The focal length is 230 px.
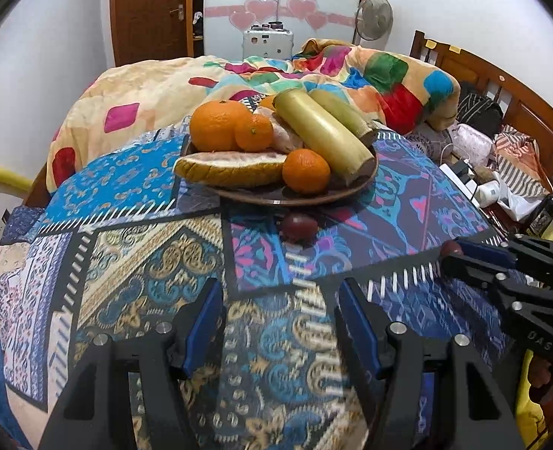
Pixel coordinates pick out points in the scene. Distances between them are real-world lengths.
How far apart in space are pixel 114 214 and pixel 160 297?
4.14 inches

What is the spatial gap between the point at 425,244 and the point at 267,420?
0.174 meters

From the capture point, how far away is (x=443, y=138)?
1.981ft

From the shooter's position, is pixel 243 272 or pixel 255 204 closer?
pixel 243 272

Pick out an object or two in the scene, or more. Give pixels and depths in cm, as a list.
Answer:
- pale wedge (230, 166): 16.1 cm
- brown plate (367, 174): 18.7 cm
- patterned table (138, 251): 15.5 cm

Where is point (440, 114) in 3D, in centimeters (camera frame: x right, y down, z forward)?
(53.2, -36.1, 54.8)

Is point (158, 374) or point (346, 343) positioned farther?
point (346, 343)

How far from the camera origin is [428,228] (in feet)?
0.590

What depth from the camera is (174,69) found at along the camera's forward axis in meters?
0.630

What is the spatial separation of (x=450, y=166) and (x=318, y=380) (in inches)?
28.90

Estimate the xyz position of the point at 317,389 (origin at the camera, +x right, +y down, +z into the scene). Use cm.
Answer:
(2.1, 8.5, 9.7)

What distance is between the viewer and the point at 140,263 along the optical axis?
148mm

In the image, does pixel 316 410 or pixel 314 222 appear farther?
pixel 314 222

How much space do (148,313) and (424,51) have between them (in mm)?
1869

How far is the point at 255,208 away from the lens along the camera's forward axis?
0.612 feet

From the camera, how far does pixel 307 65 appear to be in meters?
0.875

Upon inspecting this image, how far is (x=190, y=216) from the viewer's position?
0.180 meters

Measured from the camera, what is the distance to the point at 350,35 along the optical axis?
154.0 cm
